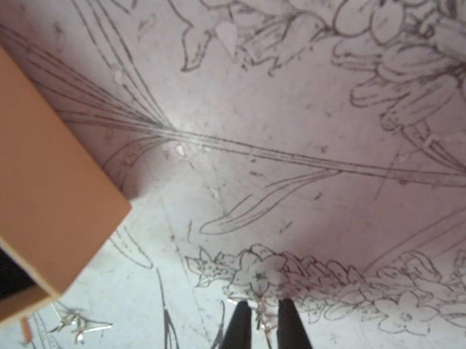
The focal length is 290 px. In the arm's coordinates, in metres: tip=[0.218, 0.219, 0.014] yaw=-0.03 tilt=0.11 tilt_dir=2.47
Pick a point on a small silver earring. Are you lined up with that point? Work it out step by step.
Small silver earring: at (261, 317)
Going straight down, the gripper lands at: (267, 295)
Offset right in the image ≈ -0.002 m
Offset up in the image ≈ -0.012 m
Image right, in the arm's axes = (cos(yaw), sin(yaw)) = (cos(-0.03), sin(-0.03)) = (1.000, -0.030)
Image up, in the arm's axes = (-sin(yaw), cos(yaw)) = (0.030, 1.000)
Move = offset right × image right + offset up × image up = -0.002 × (1.000, -0.030) + (-0.012) × (0.030, 1.000) = (-0.002, -0.012) m
Target = tip + move = (0.218, 0.219) + (-0.002, -0.012) = (0.216, 0.207) m
Length of the move = √((-0.002)² + (-0.012)²) = 0.012 m
Lined up (within 0.02 m)? 0.012 < 0.02, so yes
